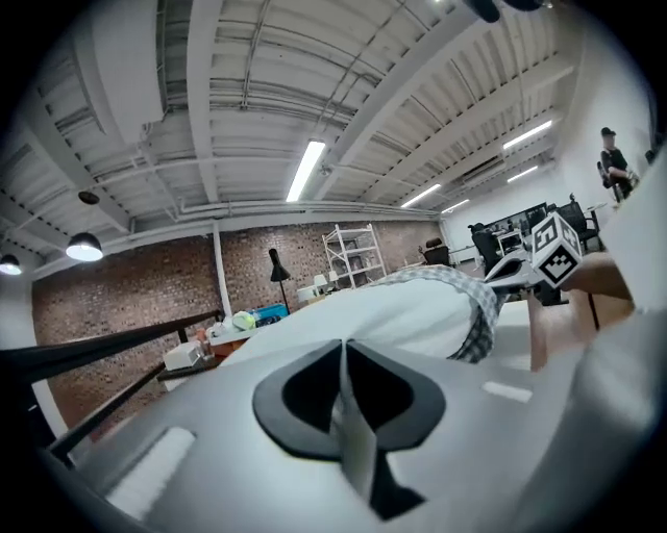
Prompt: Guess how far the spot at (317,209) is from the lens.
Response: roughly 3.44 m

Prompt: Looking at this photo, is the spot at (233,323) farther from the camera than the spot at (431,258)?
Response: no

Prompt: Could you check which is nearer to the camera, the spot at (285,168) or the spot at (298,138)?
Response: the spot at (298,138)

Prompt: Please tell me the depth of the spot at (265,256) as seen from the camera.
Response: roughly 2.82 m

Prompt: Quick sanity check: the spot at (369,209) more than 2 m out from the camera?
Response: yes

